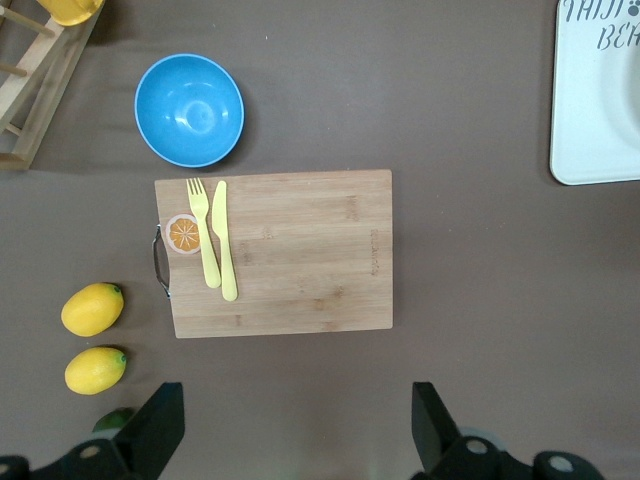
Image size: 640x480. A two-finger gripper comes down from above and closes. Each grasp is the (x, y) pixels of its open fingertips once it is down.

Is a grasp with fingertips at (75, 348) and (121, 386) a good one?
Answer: Yes

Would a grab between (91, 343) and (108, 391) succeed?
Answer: Yes

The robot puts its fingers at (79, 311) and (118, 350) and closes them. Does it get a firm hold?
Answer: No

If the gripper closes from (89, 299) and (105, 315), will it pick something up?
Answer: No

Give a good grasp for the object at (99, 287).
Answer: [[78, 284], [116, 330]]

